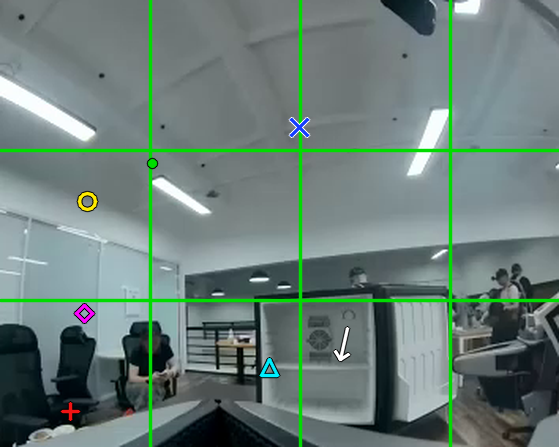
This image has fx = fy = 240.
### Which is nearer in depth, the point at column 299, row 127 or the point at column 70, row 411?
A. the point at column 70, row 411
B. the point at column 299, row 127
A. the point at column 70, row 411

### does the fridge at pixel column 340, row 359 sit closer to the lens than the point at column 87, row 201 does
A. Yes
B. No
A. Yes

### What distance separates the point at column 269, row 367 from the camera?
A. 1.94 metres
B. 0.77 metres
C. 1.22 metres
B. 0.77 metres

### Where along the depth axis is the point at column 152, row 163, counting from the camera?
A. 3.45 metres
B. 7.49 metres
A. 3.45 metres

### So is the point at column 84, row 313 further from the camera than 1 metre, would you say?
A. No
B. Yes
B. Yes

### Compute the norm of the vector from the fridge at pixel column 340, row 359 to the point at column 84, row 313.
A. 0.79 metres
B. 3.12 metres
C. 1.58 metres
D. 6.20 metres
B. 3.12 metres

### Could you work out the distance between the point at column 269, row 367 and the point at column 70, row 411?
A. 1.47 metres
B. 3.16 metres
A. 1.47 metres

